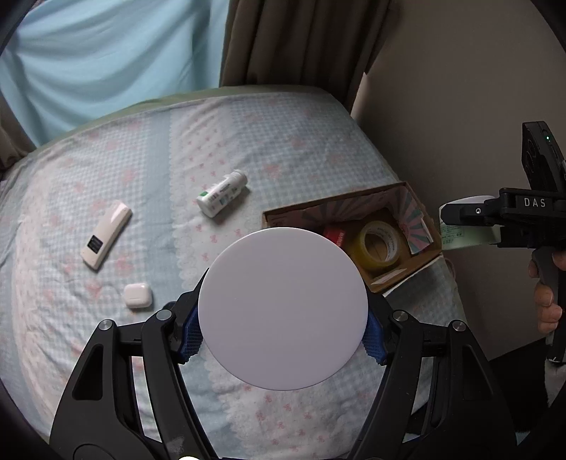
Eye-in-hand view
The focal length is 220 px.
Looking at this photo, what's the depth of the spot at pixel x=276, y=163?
506 millimeters
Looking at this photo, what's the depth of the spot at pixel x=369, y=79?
732 millimeters
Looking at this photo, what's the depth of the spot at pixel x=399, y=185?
408 millimeters
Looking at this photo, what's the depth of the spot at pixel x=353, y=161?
558 millimeters
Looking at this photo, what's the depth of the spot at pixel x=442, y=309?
371 millimeters
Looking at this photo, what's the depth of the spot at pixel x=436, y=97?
492 millimeters
